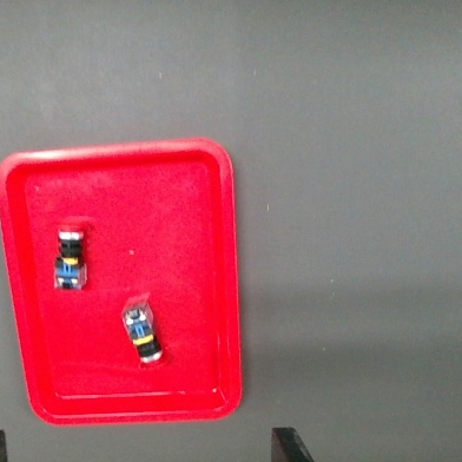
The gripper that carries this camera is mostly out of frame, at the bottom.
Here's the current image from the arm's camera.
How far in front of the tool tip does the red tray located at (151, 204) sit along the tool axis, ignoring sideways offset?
Around 15.1 inches forward.
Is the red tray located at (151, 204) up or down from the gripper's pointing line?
It's up.
